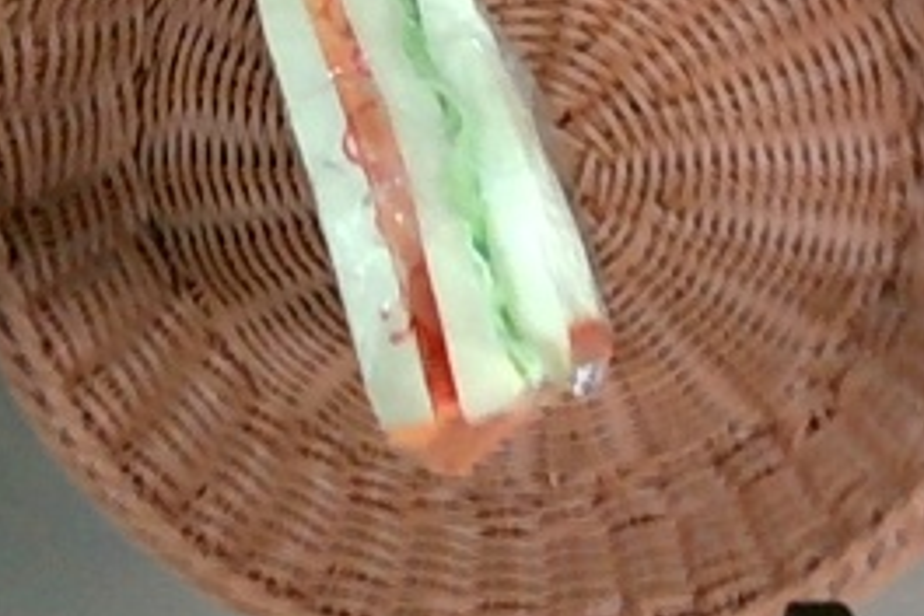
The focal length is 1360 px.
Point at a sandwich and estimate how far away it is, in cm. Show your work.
Location: (449, 229)
Edges: (312, 190), (537, 125)
Size in pixels = √((537 − 312)² + (190 − 125)²) = 234 px
Physical size ≈ 5.2 cm
Depth = focal length × physical size / size in pixels = 1360 × 5.2 / 234 = 30.2 cm
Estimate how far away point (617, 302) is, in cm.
38.8
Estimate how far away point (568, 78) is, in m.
0.368
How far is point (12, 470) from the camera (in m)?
0.436
